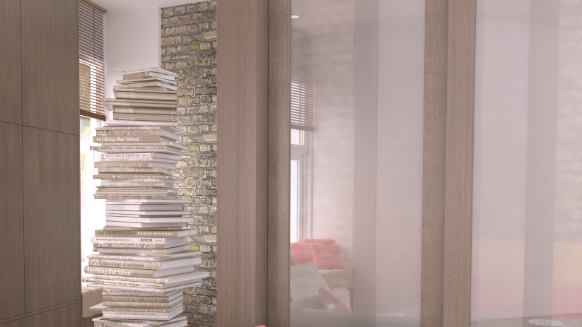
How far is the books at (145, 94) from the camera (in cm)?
381.2
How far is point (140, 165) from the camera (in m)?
3.838
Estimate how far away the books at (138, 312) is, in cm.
383.8
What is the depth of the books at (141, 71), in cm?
382.0
